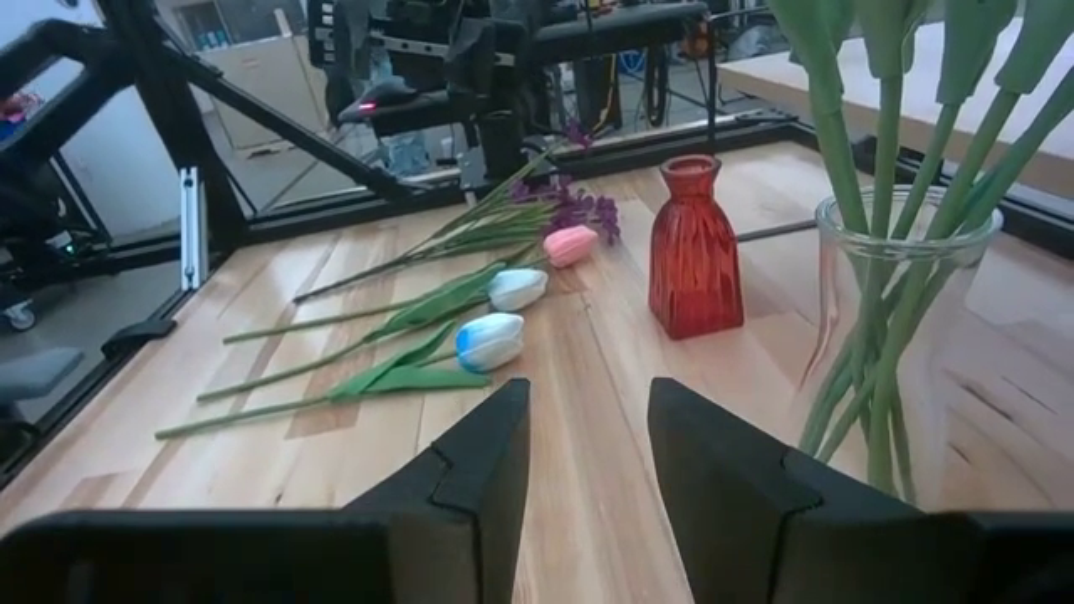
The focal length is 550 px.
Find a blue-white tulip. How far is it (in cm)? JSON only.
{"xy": [490, 336], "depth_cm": 35.6}
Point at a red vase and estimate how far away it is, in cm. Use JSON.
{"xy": [695, 287], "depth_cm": 35.3}
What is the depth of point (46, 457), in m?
0.366
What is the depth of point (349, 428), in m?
0.339
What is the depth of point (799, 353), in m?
0.332
